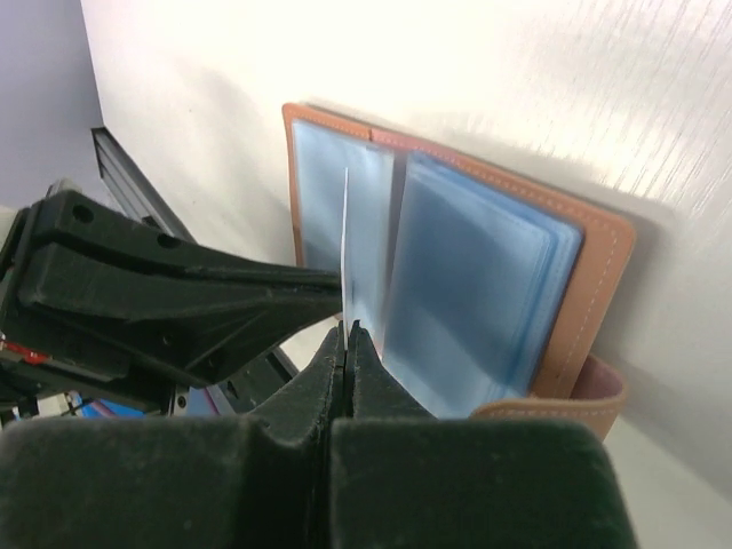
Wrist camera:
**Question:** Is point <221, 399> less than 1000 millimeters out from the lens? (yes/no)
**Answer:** Yes

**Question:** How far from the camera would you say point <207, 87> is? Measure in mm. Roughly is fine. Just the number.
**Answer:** 283

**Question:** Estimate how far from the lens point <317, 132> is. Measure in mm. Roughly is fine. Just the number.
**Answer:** 186

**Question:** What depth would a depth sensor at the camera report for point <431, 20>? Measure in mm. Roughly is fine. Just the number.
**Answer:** 142

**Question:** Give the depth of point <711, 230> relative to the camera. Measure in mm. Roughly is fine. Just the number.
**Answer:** 101

